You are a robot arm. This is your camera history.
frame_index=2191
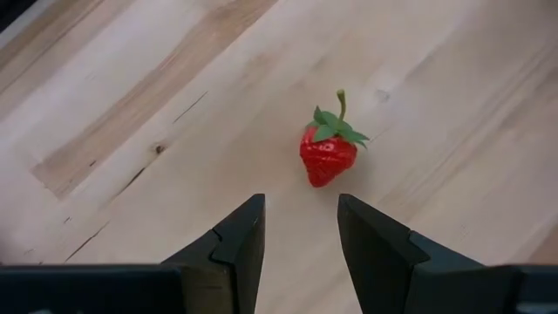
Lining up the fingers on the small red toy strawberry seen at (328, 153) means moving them 0.6 in right and 0.3 in up.
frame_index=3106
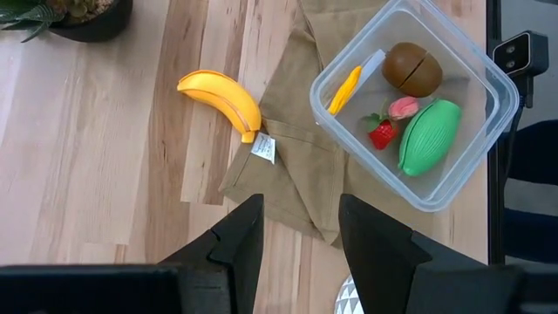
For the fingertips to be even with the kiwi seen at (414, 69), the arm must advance 8.6 in.
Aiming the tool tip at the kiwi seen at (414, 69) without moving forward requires 5.2 in right and 1.7 in up.
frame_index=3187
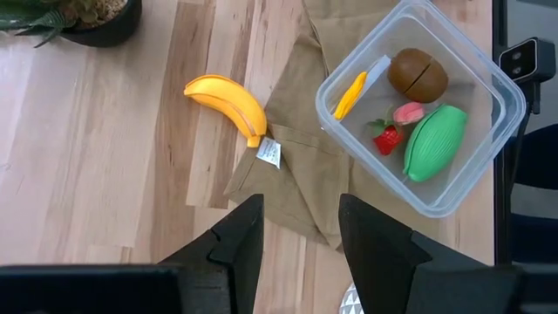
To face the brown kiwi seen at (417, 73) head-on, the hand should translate 5.3 in right and 1.5 in up.
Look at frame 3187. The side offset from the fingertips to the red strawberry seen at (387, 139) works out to 4.1 in right.
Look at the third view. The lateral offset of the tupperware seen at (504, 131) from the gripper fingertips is 8.5 in right.
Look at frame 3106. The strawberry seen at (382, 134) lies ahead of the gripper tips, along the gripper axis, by 7.8 in.
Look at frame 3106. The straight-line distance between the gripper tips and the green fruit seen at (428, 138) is 9.5 in.
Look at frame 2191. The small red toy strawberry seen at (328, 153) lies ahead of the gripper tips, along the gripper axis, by 1.8 in.
